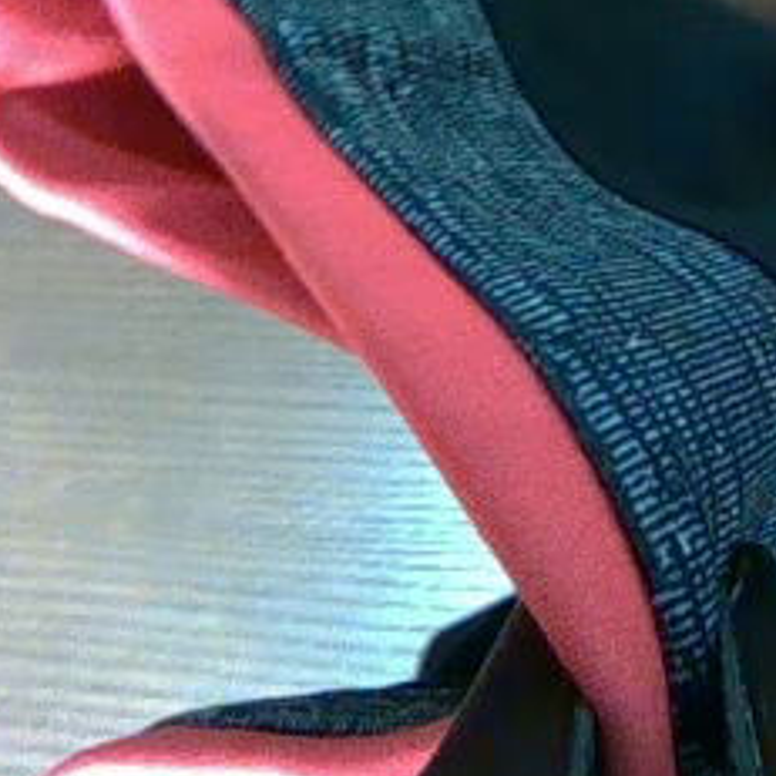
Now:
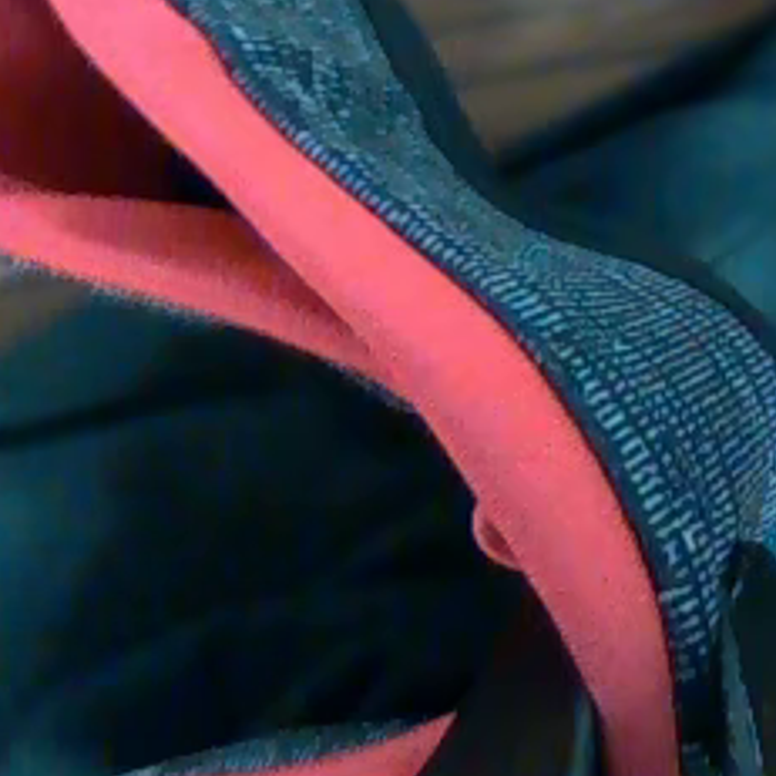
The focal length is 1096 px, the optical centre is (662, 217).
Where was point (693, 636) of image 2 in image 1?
on the gripper
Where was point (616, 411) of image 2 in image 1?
on the gripper
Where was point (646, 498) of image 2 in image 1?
on the gripper
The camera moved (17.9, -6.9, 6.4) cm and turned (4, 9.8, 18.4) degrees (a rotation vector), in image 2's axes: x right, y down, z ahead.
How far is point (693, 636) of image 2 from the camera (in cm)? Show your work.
Match in image 1: it moves with the camera, so can't triangulate
Depth by eye ≈ 7.8 cm
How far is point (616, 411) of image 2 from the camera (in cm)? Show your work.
Match in image 1: it moves with the camera, so can't triangulate
Depth by eye ≈ 8.4 cm
